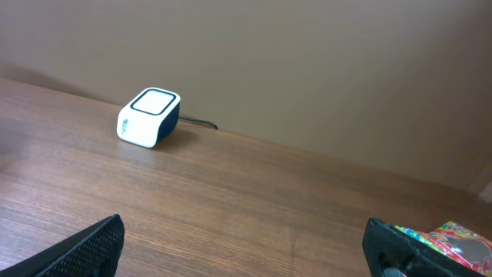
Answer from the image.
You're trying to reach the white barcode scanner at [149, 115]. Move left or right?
Left.
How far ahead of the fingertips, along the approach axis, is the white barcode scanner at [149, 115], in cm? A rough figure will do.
Approx. 39 centimetres.
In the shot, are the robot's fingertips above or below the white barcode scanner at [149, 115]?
Below.
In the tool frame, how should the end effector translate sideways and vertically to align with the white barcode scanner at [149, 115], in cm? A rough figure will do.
19 centimetres to the left, 9 centimetres down.
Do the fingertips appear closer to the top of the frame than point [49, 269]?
Yes.
